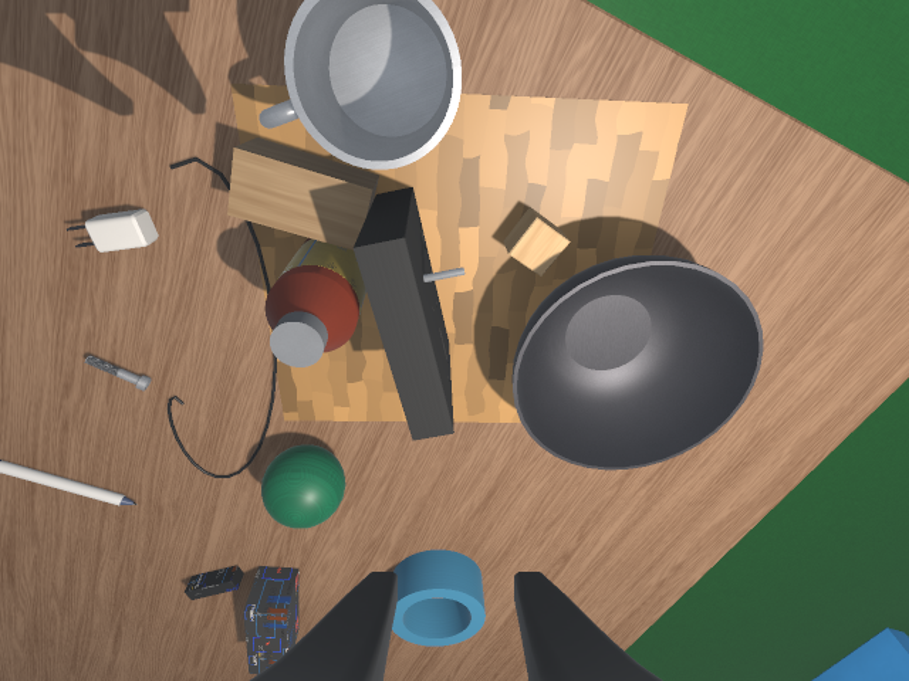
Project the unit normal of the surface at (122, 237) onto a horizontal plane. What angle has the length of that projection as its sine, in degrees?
0
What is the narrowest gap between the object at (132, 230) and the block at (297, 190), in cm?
7.6
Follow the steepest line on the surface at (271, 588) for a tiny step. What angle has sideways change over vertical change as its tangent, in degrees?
0
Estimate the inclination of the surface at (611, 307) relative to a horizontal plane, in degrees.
0
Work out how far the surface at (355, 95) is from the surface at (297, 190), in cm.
7.6
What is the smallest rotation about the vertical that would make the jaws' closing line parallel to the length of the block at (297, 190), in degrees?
18
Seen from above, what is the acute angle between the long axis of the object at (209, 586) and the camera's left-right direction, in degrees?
17
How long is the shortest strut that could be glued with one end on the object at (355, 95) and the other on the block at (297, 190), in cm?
1.9
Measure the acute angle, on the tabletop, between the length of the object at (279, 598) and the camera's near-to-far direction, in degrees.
12
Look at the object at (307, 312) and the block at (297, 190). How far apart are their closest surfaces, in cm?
0.5
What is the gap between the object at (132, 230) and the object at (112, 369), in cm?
10.1
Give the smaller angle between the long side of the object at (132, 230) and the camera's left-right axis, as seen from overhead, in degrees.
7
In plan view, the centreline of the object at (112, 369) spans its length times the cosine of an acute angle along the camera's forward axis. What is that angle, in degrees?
53
